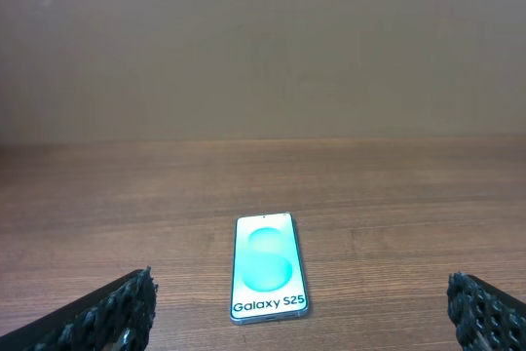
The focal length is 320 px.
> Exceeds 2 inches in width: the phone? Yes or no?
yes
> Looking at this photo, what's the depth of the phone? Say it as you would aloud.
eleven inches
